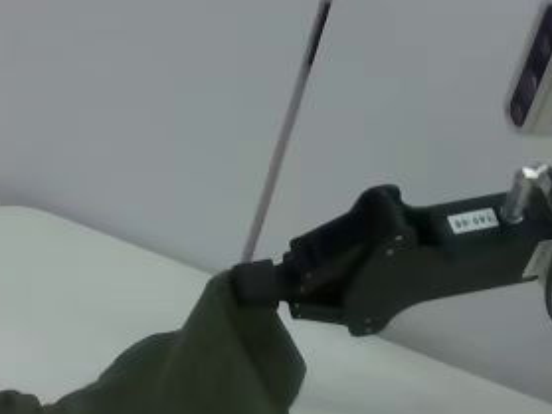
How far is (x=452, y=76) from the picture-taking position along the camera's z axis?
791 millimetres

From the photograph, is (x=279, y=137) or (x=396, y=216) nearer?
(x=396, y=216)

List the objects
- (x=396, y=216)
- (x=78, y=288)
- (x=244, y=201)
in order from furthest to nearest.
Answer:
(x=244, y=201) → (x=78, y=288) → (x=396, y=216)

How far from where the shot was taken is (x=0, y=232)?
791 mm

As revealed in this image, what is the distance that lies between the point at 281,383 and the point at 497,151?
0.301 meters

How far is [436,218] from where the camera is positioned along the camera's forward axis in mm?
543

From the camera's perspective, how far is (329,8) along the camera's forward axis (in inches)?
31.73

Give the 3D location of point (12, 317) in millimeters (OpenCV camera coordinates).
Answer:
(-143, 60, 645)

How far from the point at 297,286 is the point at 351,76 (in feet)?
0.933

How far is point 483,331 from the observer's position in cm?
81.7

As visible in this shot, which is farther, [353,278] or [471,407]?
[471,407]

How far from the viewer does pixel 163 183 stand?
859mm

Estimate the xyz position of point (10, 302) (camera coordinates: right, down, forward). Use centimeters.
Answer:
(-14.9, 5.4, 66.8)

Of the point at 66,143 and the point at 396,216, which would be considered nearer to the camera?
the point at 396,216

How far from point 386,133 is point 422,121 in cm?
2.4

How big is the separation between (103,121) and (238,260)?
0.140 meters

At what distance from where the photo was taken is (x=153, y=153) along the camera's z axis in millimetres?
858

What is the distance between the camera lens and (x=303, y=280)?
553 millimetres

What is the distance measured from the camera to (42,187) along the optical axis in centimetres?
88.5

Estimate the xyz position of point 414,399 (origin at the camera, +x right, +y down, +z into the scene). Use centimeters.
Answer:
(8.1, 11.4, 72.0)

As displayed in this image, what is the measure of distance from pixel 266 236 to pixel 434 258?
1.040ft

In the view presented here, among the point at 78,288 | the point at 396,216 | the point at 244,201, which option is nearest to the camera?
the point at 396,216

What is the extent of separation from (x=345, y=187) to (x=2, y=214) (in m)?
0.239
